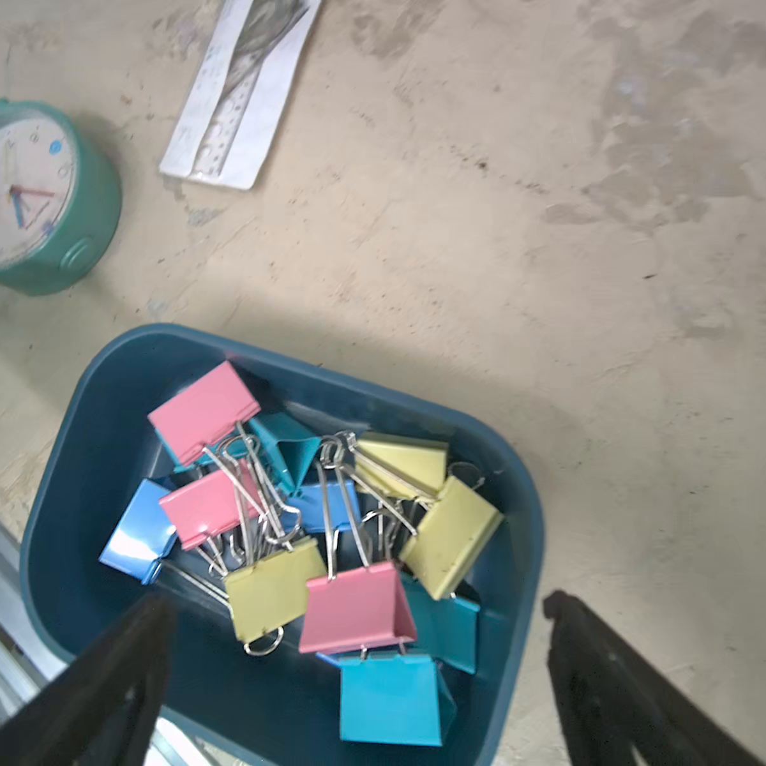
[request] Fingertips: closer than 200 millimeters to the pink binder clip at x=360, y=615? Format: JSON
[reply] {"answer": true}
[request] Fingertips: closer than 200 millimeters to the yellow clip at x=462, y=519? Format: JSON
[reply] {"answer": true}
